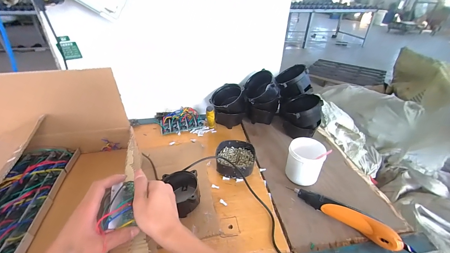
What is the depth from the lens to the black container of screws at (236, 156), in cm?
64.4
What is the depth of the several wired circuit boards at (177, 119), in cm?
83.6
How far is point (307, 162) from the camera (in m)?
0.553
